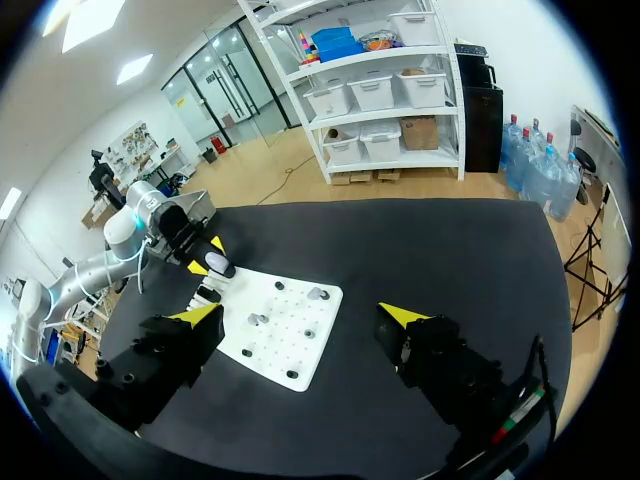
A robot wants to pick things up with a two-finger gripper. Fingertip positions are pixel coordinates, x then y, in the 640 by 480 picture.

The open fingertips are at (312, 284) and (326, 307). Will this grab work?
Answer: Yes

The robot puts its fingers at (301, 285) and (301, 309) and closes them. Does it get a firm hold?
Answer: No

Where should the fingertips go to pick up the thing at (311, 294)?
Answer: [[312, 283], [321, 309]]

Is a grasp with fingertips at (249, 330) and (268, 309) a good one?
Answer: Yes

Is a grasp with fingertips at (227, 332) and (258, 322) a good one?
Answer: No

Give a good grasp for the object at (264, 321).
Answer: [[252, 331], [266, 309]]

